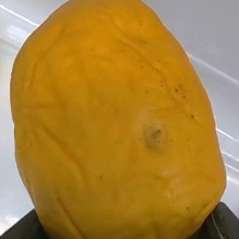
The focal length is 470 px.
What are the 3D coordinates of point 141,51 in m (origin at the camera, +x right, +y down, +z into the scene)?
(0.006, -0.016, 0.117)

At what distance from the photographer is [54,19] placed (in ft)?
0.409

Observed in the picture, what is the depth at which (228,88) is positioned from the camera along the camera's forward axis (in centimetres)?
28.9

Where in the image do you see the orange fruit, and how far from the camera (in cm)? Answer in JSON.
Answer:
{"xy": [117, 137], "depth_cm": 10.8}

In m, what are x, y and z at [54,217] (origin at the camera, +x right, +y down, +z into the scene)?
(-0.015, 0.024, 0.113)

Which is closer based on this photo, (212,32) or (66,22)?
(66,22)

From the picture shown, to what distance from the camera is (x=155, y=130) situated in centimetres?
10.9

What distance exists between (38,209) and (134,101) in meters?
0.036

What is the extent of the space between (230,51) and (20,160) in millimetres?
164

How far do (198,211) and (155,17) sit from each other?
0.172 ft

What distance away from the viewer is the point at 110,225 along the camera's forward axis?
0.107 meters

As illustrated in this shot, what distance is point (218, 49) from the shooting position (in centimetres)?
25.8

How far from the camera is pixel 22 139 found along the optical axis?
120mm

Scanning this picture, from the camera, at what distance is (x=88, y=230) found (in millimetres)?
109

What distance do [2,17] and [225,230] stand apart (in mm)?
237

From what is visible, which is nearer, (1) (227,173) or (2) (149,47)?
(2) (149,47)

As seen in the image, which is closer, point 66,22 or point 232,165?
point 66,22

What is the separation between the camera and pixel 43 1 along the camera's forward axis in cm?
30.6
